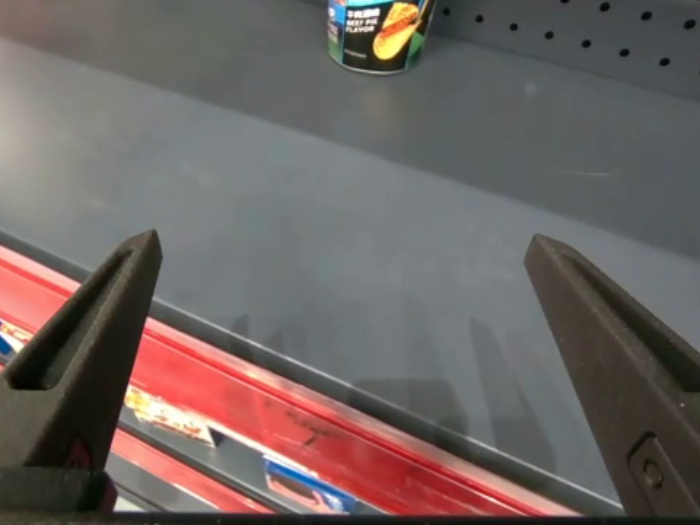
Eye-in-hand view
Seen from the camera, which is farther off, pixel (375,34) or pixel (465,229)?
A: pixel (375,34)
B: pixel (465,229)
A: pixel (375,34)
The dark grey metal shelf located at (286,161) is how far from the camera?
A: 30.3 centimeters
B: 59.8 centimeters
A: 30.3 centimeters
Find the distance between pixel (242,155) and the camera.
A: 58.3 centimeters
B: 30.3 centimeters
B: 30.3 centimeters
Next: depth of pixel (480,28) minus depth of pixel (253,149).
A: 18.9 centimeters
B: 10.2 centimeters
B: 10.2 centimeters
